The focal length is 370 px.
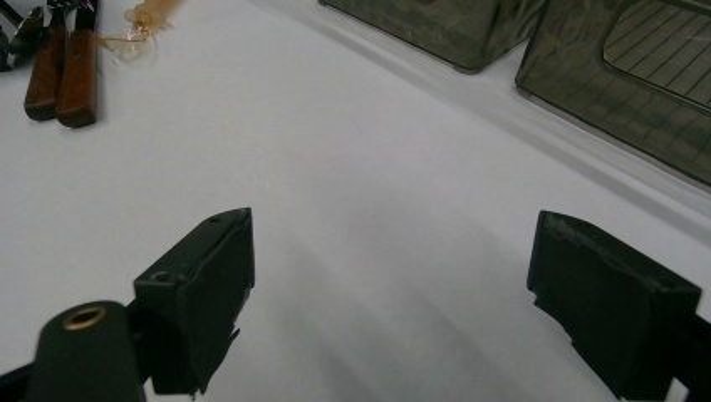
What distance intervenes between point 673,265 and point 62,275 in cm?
22.7

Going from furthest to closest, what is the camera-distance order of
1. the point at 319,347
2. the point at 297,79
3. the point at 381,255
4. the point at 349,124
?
the point at 297,79, the point at 349,124, the point at 381,255, the point at 319,347

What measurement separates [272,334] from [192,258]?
0.064m

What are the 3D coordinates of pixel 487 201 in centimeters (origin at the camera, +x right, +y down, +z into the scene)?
(5.6, 0.0, 15.3)

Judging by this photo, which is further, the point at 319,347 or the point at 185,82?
the point at 185,82

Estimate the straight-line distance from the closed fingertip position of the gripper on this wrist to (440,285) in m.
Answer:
0.037

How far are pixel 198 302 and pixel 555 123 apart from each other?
18.6 cm

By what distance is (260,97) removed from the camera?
204 mm

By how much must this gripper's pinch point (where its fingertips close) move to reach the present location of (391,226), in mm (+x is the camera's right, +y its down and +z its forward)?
(6, 4, 35)

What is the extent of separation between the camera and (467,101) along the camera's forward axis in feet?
0.645

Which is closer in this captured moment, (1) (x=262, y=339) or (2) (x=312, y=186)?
(1) (x=262, y=339)

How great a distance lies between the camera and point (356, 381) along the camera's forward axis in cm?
11.1

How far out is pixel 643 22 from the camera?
195 millimetres

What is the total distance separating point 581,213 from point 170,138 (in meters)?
0.194

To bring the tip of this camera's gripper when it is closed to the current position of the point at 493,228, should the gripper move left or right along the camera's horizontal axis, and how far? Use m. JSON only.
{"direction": "right", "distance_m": 0.046}

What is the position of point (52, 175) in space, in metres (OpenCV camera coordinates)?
(-0.143, -0.012, 0.171)

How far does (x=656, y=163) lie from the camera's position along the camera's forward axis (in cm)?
16.7

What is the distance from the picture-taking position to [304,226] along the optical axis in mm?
148

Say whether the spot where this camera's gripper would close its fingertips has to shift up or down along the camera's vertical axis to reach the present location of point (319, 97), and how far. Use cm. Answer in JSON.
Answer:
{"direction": "up", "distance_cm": 6.4}

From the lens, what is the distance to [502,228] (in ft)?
0.475

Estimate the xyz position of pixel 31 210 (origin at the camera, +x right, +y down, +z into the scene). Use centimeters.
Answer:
(-14.2, 0.4, 15.8)

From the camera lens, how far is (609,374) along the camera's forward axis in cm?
7.0

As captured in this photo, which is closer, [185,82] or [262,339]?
[262,339]

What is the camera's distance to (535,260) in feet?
0.304

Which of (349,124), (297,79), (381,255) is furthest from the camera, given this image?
(297,79)

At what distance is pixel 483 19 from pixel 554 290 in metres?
0.161

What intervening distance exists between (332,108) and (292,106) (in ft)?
0.073
